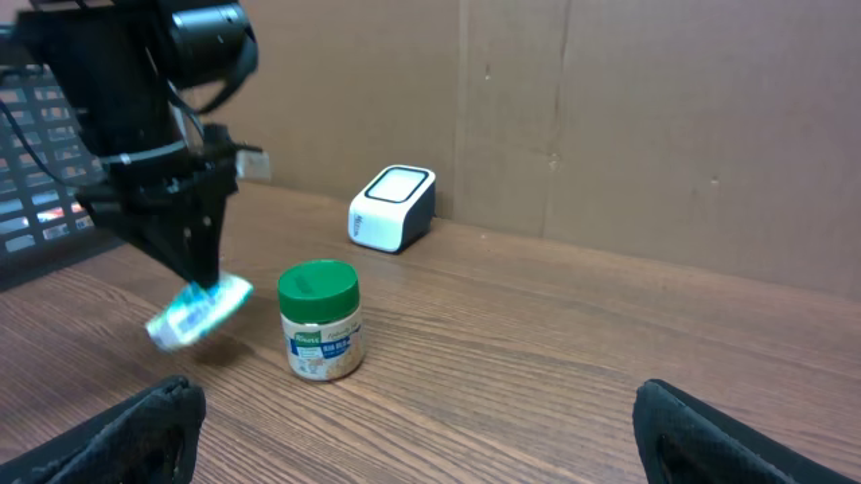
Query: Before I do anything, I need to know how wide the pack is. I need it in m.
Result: My estimate is 0.042 meters.
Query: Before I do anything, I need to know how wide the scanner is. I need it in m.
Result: It's about 0.119 meters across.
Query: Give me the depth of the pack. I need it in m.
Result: Roughly 0.355 meters.
